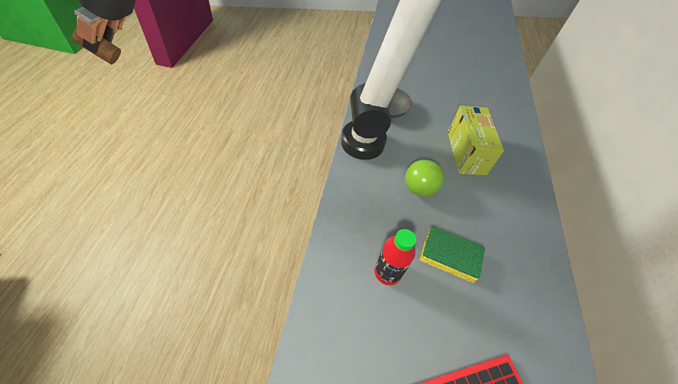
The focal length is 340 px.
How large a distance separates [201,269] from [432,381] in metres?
1.192

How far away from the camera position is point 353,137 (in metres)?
0.750

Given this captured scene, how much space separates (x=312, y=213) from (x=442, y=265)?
3.609 feet

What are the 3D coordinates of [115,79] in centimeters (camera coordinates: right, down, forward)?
(-138.9, -70.4, 210.3)

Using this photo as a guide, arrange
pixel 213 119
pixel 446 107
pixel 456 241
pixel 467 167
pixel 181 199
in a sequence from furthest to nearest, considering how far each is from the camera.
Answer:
pixel 213 119, pixel 181 199, pixel 446 107, pixel 467 167, pixel 456 241

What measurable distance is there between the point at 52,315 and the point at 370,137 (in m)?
1.418

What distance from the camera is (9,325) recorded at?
125.7 centimetres

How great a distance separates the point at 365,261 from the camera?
24.30 inches

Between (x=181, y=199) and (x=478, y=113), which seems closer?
(x=478, y=113)

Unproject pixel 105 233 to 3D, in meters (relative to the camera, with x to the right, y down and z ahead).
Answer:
(-1.037, 0.184, 1.502)

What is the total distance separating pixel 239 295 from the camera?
1.397 m

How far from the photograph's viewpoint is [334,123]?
2.051 m

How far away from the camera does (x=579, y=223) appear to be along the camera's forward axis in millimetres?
1045

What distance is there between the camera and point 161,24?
6.601 ft

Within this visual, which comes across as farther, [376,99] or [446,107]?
[446,107]

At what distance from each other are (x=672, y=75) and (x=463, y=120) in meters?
0.556

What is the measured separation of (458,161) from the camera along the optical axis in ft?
2.515
